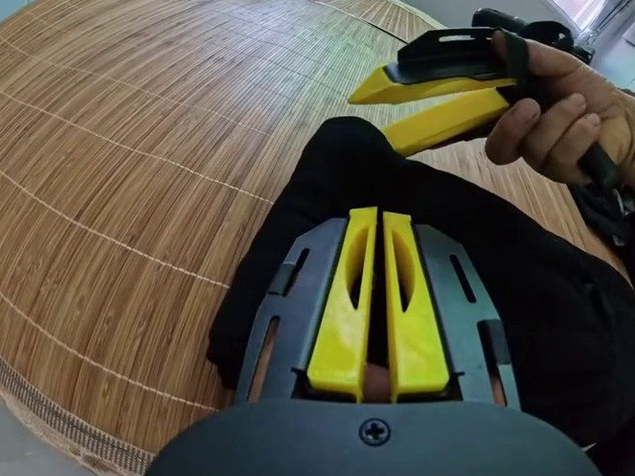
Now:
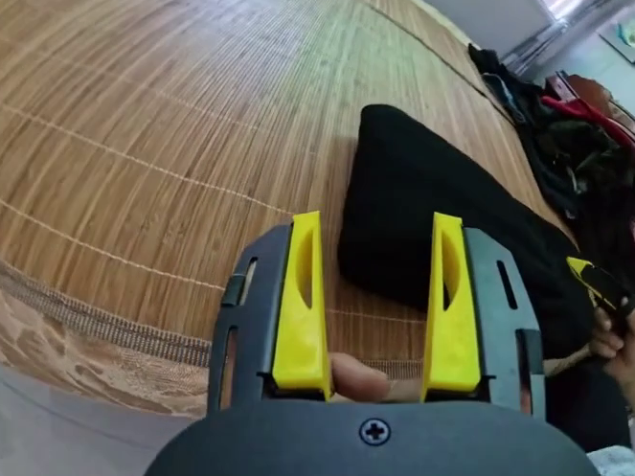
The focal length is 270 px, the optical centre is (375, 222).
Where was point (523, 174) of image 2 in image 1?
[560, 198]
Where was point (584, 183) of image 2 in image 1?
[631, 202]
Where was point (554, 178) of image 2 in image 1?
[596, 200]
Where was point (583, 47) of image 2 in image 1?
[612, 55]
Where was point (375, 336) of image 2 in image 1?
hidden
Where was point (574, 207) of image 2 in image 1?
[622, 232]
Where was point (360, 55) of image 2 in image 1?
[343, 69]
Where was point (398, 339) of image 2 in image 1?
hidden
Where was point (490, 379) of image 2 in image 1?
on the gripper
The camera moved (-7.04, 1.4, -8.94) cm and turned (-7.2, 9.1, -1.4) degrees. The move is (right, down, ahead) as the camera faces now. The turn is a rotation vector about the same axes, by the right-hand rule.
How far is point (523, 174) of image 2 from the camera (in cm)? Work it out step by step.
Match in image 1: (560, 198)
Lens distortion: too large to triangulate
Estimated depth ≈ 64.9 cm
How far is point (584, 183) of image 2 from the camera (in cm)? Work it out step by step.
Match in image 1: (631, 202)
Lens distortion: too large to triangulate
Estimated depth ≈ 78.5 cm
